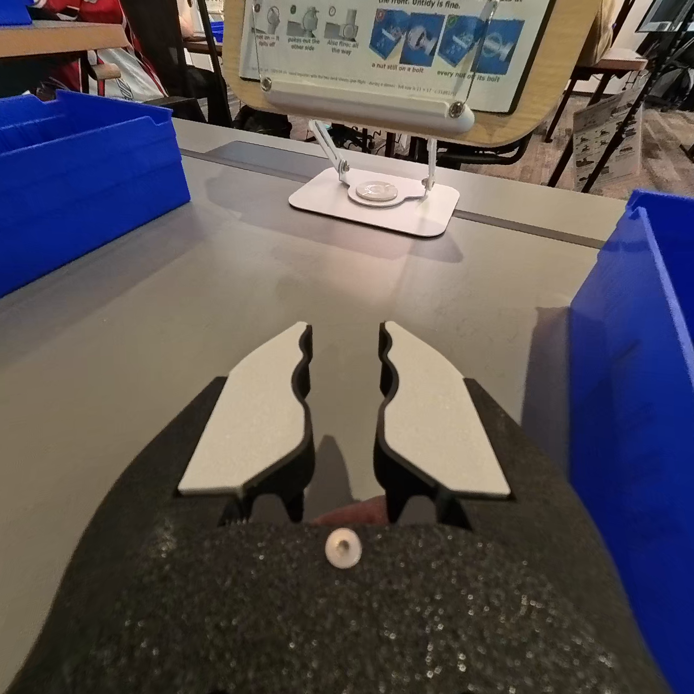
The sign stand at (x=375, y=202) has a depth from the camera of 41.0 cm.
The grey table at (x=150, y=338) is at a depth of 25.0 cm.
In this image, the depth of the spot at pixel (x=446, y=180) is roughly 48.8 cm.
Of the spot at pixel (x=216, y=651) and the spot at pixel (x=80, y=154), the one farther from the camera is the spot at pixel (x=80, y=154).
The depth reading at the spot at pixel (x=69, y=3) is 77.0 cm.
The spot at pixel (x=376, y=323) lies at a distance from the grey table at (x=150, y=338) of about 19.7 cm.
